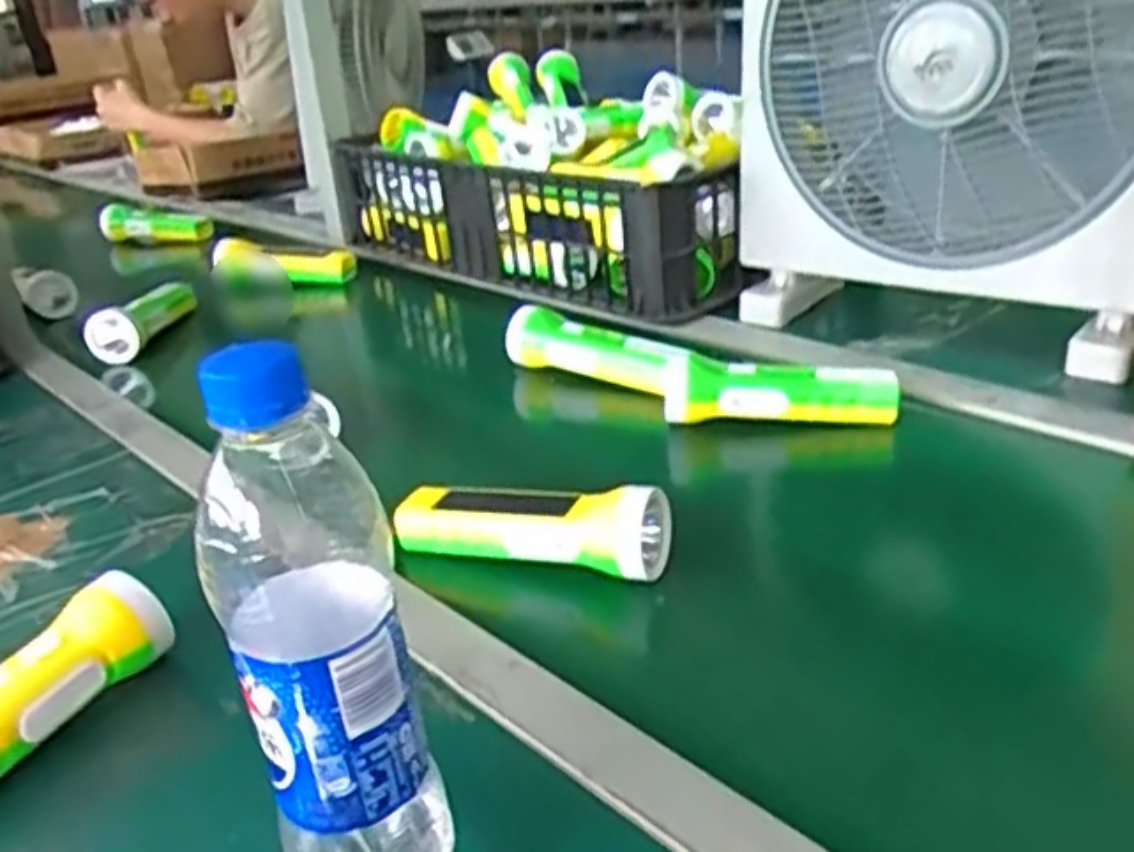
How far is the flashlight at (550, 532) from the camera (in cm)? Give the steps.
Edges: (395, 532), (672, 532)
Physical span ~ 17.0 cm
Apparent span = 672 - 395 = 277 px
Focal length ~ 1020 px
Depth = focal length * physical span / apparent span = 1020 * 17.0 / 277 = 62.6 cm
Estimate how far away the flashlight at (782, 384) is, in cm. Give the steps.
Edges: (665, 389), (900, 390)
Physical span ~ 17.7 cm
Apparent span = sqrt((900 - 665)**2 + (390 - 389)**2) = 235 px
Depth = focal length * physical span / apparent span = 1020 * 17.7 / 235 = 76.8 cm
